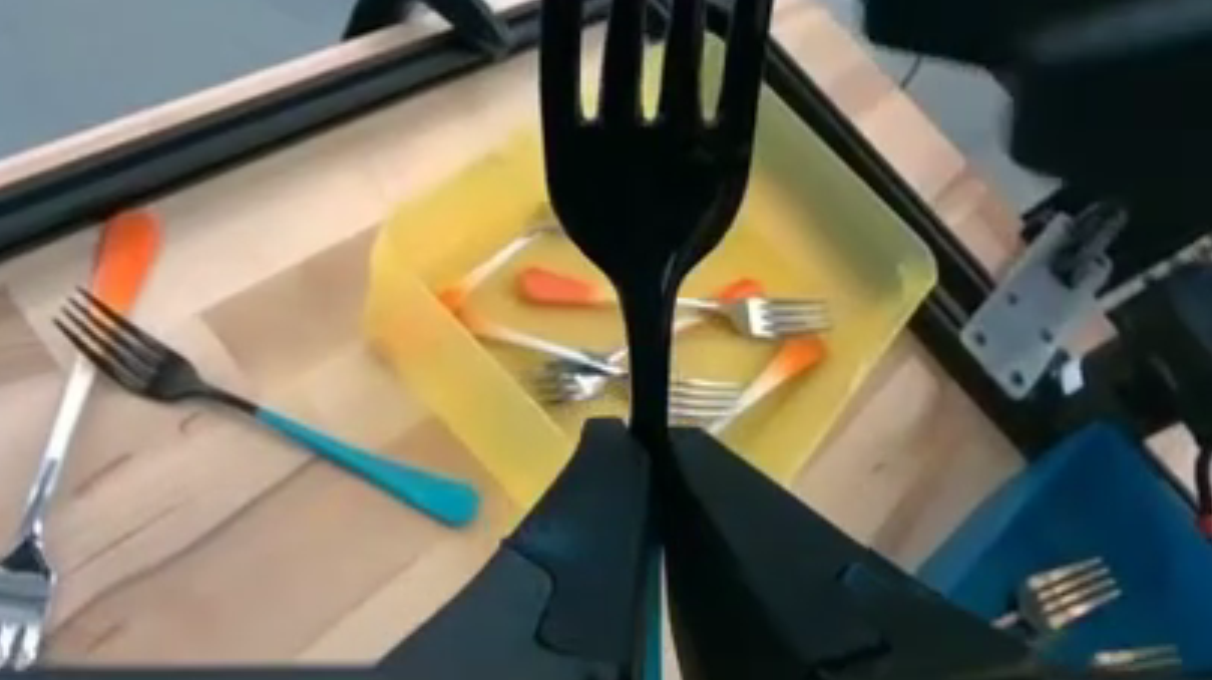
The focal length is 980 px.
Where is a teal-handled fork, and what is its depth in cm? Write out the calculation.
Pixel: (139, 362)
Opposite edges: (62, 317), (467, 523)
Size in the image = √((467 − 62)² + (523 − 317)²) = 454 px
Actual size ≈ 17.3 cm
Depth = focal length × actual size / size in the image = 980 × 17.3 / 454 = 37.3 cm
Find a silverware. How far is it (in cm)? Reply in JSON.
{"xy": [1069, 591], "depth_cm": 50.4}
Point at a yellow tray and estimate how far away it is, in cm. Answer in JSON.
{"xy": [819, 242], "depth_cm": 54.9}
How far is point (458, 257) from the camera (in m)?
0.454
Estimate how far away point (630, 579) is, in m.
0.069
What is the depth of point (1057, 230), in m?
0.661
